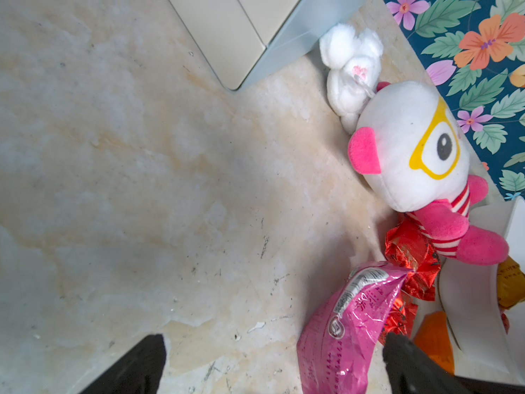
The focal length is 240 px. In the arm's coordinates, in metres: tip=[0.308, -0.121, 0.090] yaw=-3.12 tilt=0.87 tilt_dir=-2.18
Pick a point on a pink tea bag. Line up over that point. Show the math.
Pink tea bag: pixel (338, 338)
Where the gripper would land: (214, 313)
Error right in the image ≈ 0.073 m
Error up in the image ≈ -0.018 m
Image right, in the arm's axes = (cos(yaw), sin(yaw)) = (cos(-3.12), sin(-3.12)) = (-1.000, -0.022)
Image up, in the arm's axes = (-sin(yaw), cos(yaw)) = (0.022, -1.000)
Move = error right × image right + error up × image up = 0.073 × (-1.000, -0.022) + (-0.018) × (0.022, -1.000) = (-0.073, 0.016) m
New position = tip + move = (0.308, -0.121) + (-0.073, 0.016) = (0.235, -0.105) m
Length of the move = √((-0.073)² + 0.016²) = 0.075 m
Lined up already (within 0.02 m)? 0.075 ≥ 0.02, so no
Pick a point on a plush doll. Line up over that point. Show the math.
Plush doll: pixel (408, 151)
Where the gripper would land: (214, 313)
Error right in the image ≈ 0.127 m
Error up in the image ≈ 0.111 m
Image right, in the arm's axes = (cos(yaw), sin(yaw)) = (cos(-3.12), sin(-3.12)) = (-1.000, -0.022)
Image up, in the arm's axes = (-sin(yaw), cos(yaw)) = (0.022, -1.000)
Move = error right × image right + error up × image up = 0.127 × (-1.000, -0.022) + 0.111 × (0.022, -1.000) = (-0.125, -0.114) m
New position = tip + move = (0.308, -0.121) + (-0.125, -0.114) = (0.183, -0.235) m
Length of the move = √((-0.125)² + (-0.114)²) = 0.169 m
Lined up already (within 0.02 m)? 0.169 ≥ 0.02, so no
